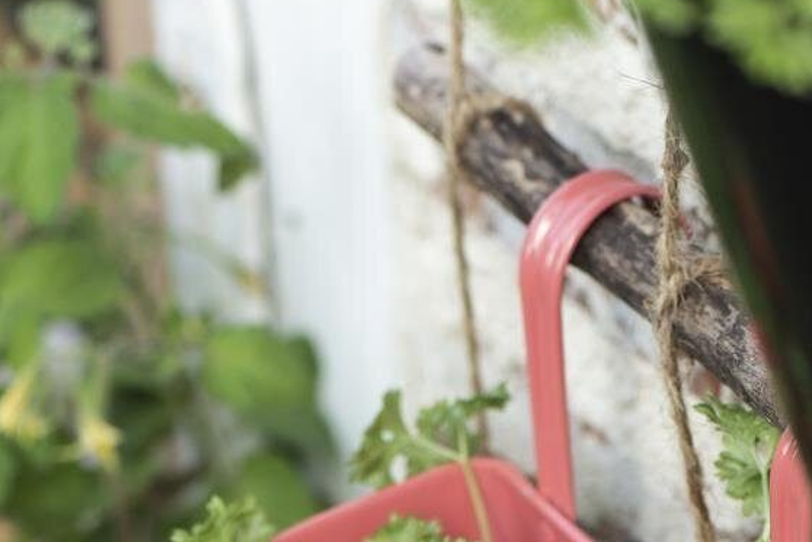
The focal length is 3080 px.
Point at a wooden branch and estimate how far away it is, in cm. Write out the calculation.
Location: (611, 236)
Endpoints: (403, 61), (779, 413)
Apparent size = √((779 - 403)² + (413 - 61)²) = 515 px
Physical size ≈ 12.2 cm
Distance = focal length × physical size / apparent size = 3080 × 12.2 / 515 = 73.0 cm
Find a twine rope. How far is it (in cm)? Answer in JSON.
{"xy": [460, 123], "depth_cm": 75.0}
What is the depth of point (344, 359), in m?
0.981
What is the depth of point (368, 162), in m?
0.927
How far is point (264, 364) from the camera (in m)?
0.912
